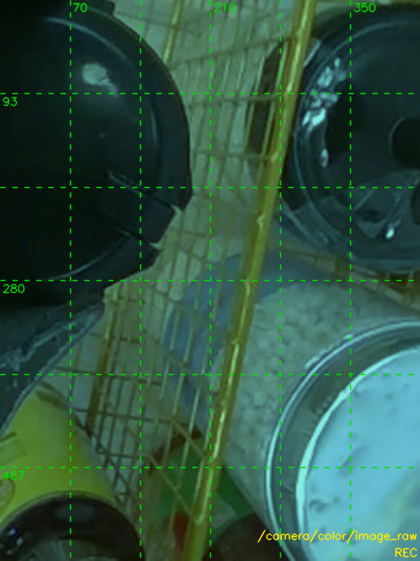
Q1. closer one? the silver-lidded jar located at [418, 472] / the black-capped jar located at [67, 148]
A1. black-capped jar

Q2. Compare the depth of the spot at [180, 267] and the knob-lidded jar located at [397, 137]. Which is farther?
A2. spot at [180, 267]

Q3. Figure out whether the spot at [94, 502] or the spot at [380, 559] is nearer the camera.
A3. spot at [380, 559]

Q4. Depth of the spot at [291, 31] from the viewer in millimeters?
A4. 188

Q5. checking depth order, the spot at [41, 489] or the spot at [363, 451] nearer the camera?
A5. spot at [363, 451]

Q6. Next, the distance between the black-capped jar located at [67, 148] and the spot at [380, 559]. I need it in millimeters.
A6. 106

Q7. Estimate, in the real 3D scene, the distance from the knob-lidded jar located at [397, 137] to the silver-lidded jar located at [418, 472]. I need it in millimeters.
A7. 70

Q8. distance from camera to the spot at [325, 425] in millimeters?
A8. 173

